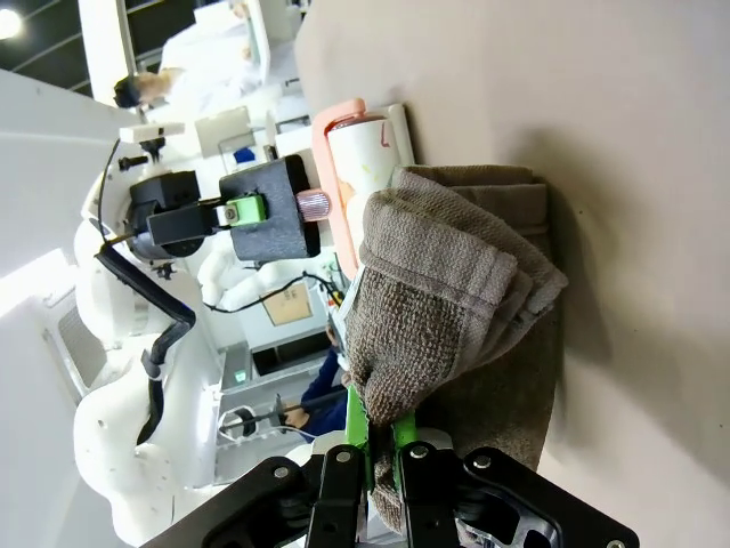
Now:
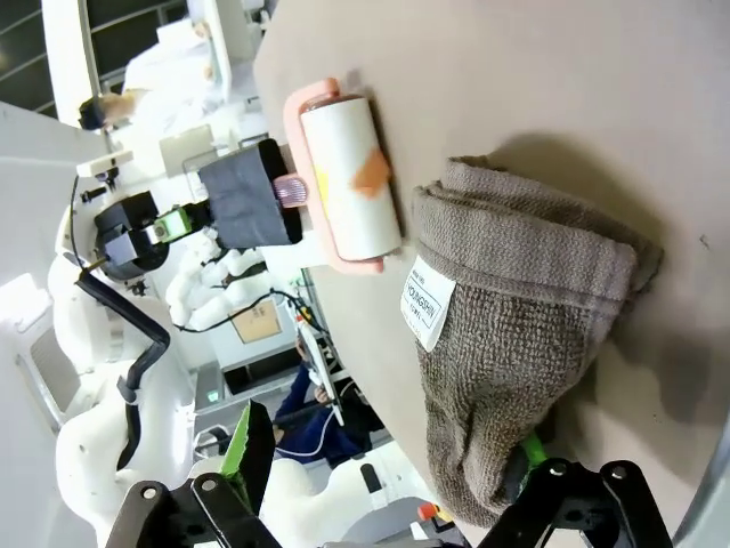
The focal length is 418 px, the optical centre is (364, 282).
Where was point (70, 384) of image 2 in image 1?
[96, 359]
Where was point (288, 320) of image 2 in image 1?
[319, 304]
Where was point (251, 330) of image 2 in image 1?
[282, 312]
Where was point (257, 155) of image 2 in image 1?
moved
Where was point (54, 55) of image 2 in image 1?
[89, 35]
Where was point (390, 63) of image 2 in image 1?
[448, 39]
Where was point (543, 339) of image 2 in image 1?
moved
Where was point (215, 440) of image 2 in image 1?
[239, 420]
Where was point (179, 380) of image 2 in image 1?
[207, 359]
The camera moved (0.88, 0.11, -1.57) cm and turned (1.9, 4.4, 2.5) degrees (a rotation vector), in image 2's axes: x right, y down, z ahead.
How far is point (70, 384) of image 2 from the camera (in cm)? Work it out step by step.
Same point in image 1: (96, 359)
Lens distortion: too large to triangulate
Depth by eye ≈ 242.6 cm
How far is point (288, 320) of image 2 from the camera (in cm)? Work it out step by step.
Same point in image 1: (319, 304)
Lens distortion: small
With the camera's turn undone = (319, 304) rotated by (-1.9, -4.4, -2.5) degrees = (287, 321)
Disparity in x = 287 − 288 = -1 px, too small to triangulate
Depth by eye ≈ 322.3 cm
